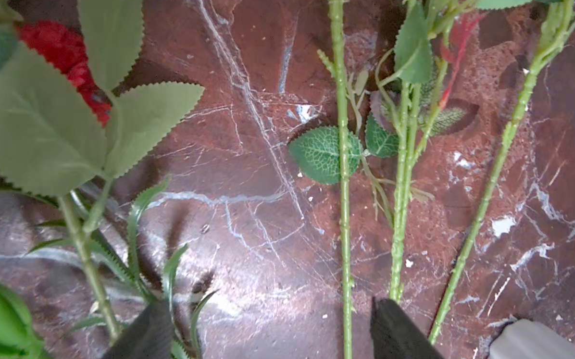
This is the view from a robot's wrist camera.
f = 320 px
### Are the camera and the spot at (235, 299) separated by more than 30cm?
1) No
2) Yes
1) No

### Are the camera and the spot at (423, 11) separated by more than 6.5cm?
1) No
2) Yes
2) Yes

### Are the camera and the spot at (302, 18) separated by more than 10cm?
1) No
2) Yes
2) Yes

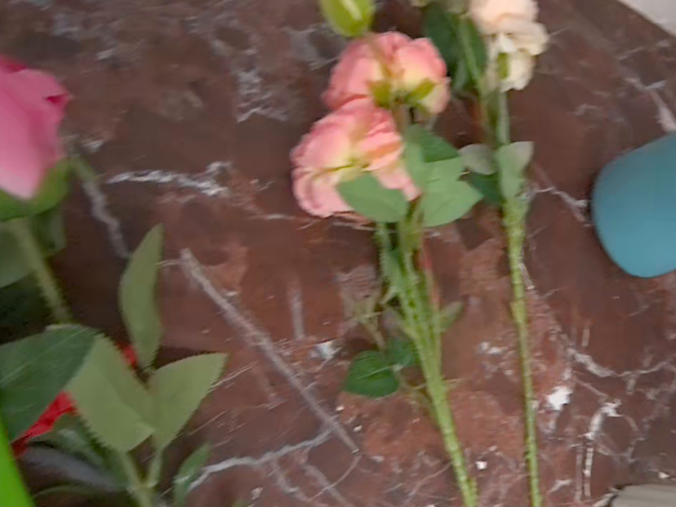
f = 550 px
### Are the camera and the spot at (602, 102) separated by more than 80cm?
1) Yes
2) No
2) No

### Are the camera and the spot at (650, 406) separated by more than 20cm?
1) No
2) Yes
2) Yes

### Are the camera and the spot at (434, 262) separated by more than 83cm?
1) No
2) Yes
1) No

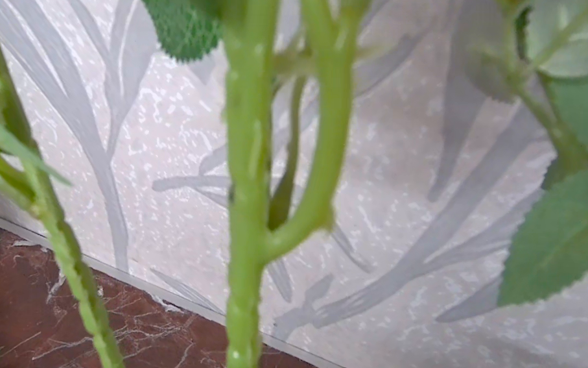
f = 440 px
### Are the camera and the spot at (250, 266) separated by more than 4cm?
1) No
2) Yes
2) Yes

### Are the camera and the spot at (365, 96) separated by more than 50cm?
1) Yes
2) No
2) No

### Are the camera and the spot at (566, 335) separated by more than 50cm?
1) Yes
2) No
2) No

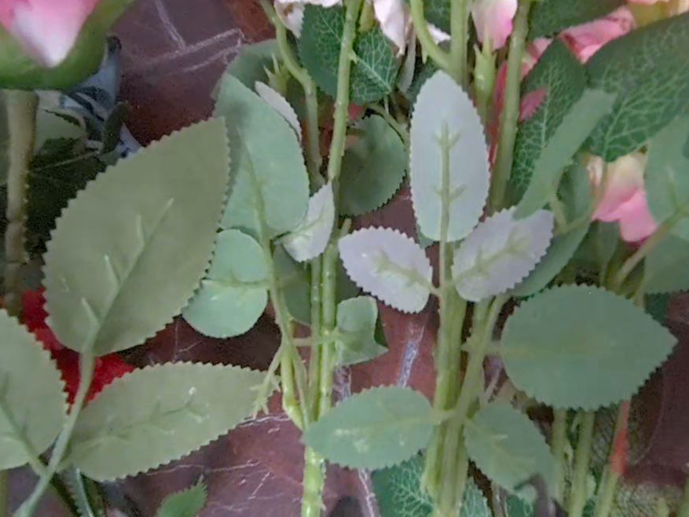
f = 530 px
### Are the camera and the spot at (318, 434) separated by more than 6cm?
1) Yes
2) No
1) Yes

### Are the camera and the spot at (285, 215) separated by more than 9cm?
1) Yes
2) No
1) Yes

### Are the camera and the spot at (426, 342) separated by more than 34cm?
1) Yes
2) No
2) No

